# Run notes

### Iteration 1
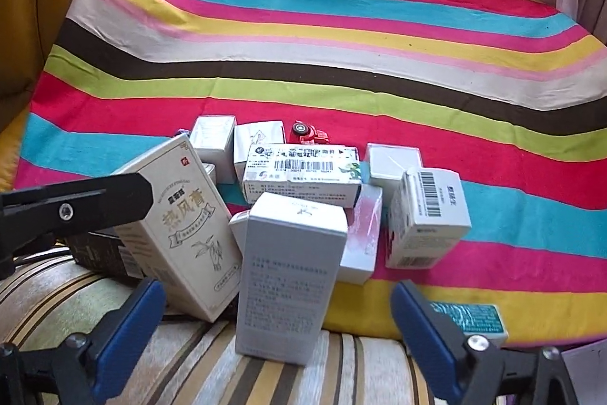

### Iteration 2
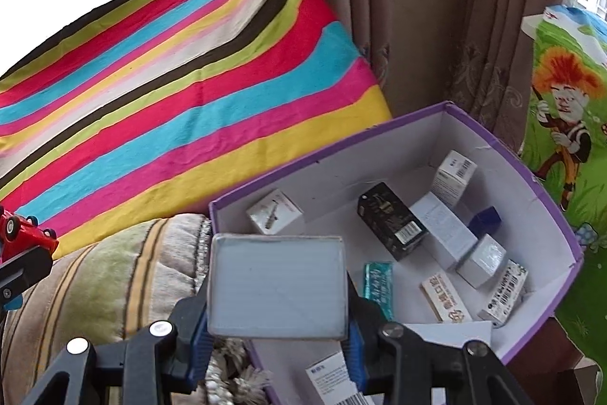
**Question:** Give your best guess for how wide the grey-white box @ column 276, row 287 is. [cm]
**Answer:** 4.2 cm

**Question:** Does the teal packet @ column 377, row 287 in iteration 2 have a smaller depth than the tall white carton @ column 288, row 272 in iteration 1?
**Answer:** No

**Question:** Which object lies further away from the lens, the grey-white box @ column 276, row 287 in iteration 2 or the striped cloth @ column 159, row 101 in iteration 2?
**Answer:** The striped cloth

